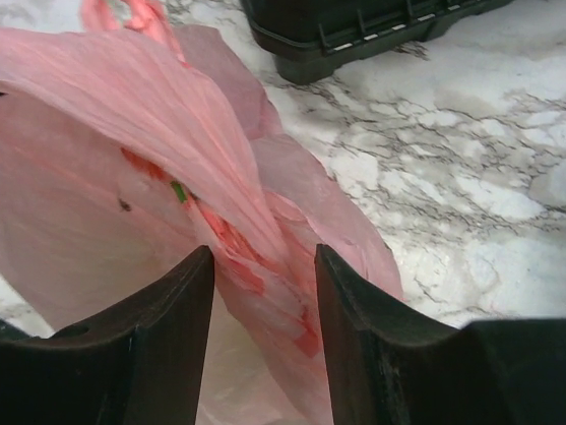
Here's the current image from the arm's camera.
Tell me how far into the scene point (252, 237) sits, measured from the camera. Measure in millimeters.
Around 135 millimeters.

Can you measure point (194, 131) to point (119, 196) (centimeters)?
About 4.6 centimeters apart.

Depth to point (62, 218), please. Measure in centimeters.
Maybe 16.4 centimeters.

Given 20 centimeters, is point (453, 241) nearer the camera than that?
no

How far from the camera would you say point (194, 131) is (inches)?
5.0 inches, roughly.

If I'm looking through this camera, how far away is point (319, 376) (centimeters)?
I'd estimate 15.4 centimeters.

